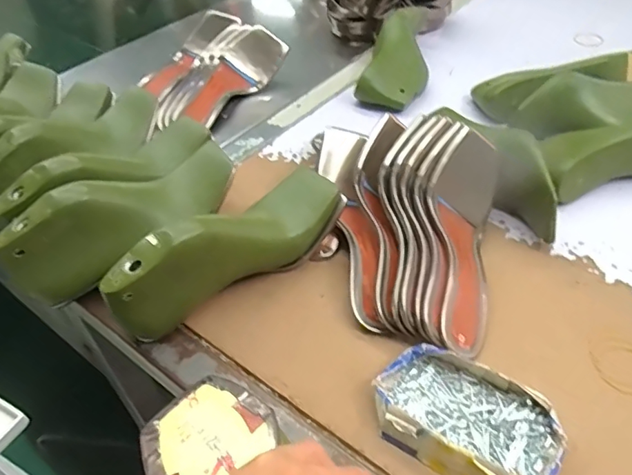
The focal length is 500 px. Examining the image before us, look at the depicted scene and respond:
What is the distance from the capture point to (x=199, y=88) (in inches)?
28.53

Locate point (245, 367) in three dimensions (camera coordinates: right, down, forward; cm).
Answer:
(-6.1, 11.1, 43.1)

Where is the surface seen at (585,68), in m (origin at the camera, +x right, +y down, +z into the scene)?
(0.350, -0.220, 0.655)

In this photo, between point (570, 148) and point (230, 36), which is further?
point (230, 36)

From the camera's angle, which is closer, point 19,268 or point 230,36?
point 19,268

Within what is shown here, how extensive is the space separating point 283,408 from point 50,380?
135.1 centimetres

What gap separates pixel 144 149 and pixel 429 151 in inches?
12.98

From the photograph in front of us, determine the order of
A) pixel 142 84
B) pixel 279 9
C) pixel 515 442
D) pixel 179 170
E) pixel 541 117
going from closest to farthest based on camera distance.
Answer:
pixel 515 442, pixel 179 170, pixel 541 117, pixel 142 84, pixel 279 9

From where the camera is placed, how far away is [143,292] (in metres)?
0.401

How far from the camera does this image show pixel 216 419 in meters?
0.309

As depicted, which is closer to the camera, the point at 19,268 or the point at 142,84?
the point at 19,268

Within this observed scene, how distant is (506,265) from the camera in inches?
19.36

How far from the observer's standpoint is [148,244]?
0.404 m

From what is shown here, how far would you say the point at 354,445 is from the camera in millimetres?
377

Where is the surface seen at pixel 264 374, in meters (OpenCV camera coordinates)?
(-0.043, 0.115, 0.424)

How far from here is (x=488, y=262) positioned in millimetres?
490

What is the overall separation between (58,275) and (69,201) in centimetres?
6.8

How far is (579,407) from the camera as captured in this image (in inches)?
15.45

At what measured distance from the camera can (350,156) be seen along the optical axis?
563mm

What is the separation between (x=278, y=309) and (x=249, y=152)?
0.258 meters

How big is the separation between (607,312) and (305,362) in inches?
10.85

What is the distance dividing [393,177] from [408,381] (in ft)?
0.658

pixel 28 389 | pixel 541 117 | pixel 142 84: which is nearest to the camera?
pixel 541 117
